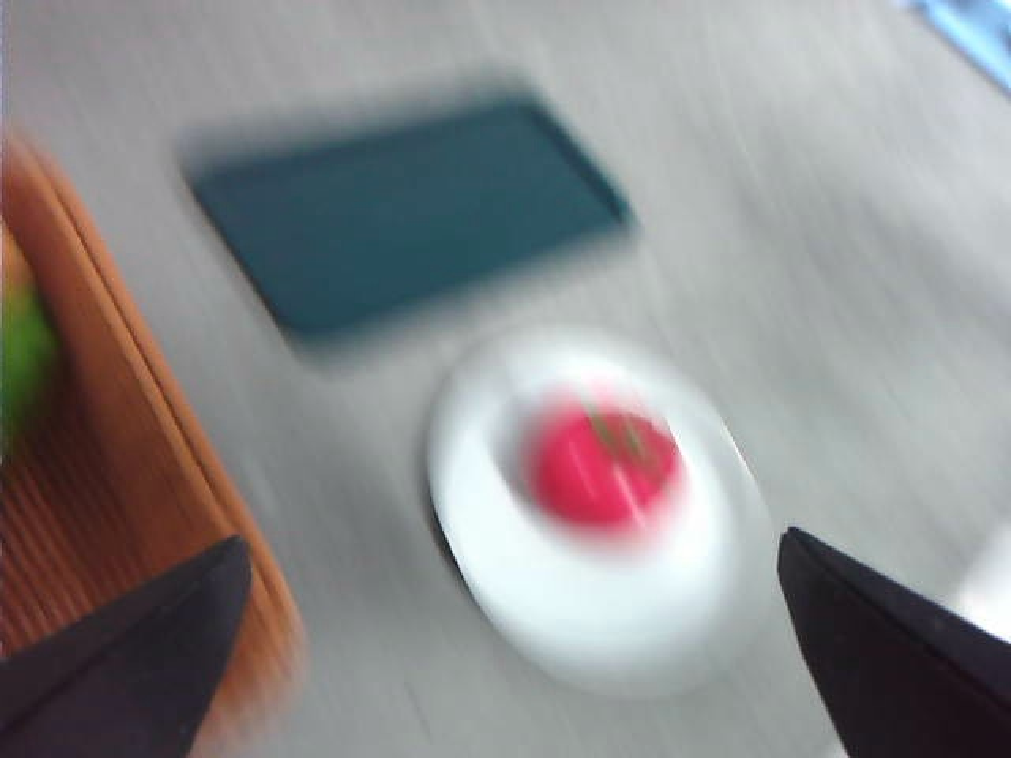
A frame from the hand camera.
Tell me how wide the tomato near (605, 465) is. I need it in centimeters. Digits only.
7.9

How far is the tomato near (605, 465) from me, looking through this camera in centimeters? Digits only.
35.6

